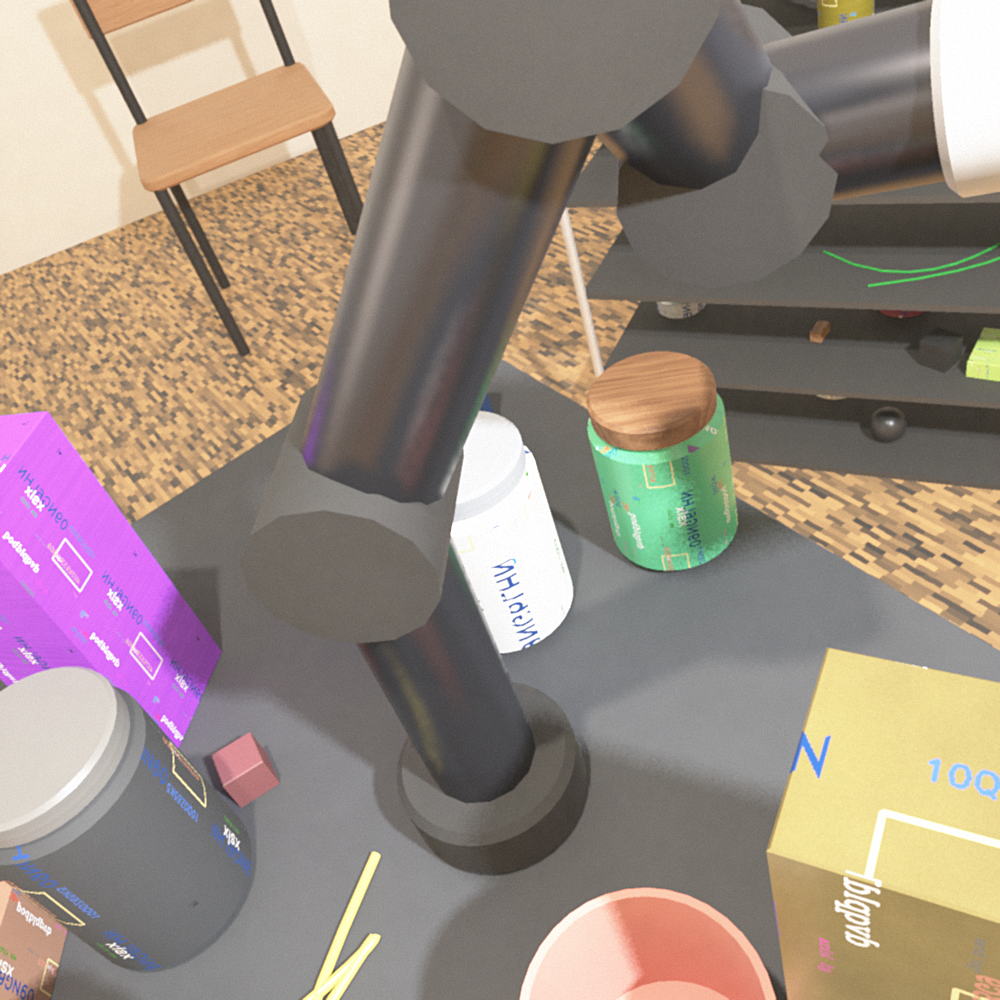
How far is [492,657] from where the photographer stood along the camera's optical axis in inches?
15.64

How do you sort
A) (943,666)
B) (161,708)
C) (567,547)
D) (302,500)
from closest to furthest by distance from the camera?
(302,500) < (943,666) < (161,708) < (567,547)

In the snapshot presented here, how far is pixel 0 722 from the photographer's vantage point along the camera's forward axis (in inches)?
16.11

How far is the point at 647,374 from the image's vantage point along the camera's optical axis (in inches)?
20.06

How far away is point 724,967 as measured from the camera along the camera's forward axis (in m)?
0.36

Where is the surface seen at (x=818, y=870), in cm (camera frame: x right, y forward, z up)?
(7.3, 22.3, -8.5)

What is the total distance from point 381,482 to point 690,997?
0.25 meters

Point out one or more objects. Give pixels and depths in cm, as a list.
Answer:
- jar (113, 822): 39.1 cm

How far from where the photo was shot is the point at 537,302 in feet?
7.17

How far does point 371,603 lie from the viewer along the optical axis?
32.6 centimetres

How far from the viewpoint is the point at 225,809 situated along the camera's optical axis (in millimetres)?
472

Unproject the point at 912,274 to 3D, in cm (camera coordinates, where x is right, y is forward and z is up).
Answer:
(57.7, 136.7, 31.6)

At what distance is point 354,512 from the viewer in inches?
11.75

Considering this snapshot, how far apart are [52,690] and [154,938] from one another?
0.12m

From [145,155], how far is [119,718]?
80.49 inches

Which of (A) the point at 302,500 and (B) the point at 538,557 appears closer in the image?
(A) the point at 302,500

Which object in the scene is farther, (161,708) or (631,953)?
(161,708)

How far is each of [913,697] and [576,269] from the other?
1.33 meters
